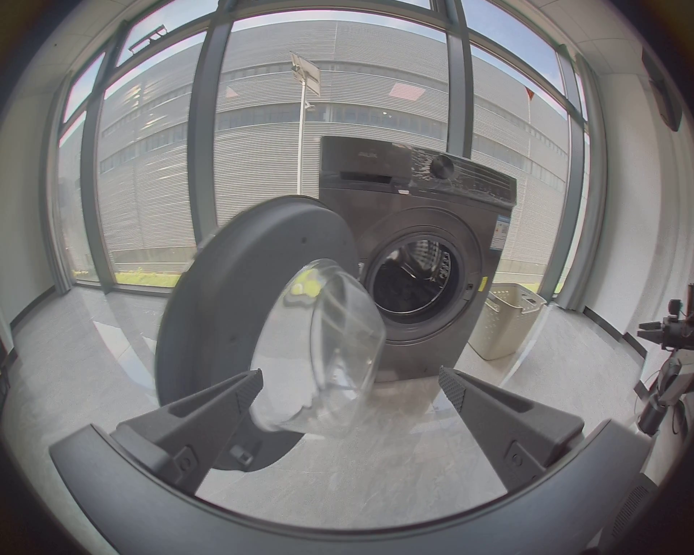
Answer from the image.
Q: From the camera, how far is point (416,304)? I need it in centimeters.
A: ~65.3 cm
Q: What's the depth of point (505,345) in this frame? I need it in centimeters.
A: ~75.6 cm
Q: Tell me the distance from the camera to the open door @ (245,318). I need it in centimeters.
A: ~14.8 cm
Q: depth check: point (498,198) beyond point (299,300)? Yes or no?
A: yes
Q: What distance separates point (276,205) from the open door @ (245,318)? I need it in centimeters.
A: ~11.5 cm
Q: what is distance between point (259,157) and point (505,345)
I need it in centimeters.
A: ~167.6 cm
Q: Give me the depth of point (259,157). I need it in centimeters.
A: ~88.8 cm
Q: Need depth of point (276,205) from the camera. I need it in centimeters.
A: ~18.0 cm
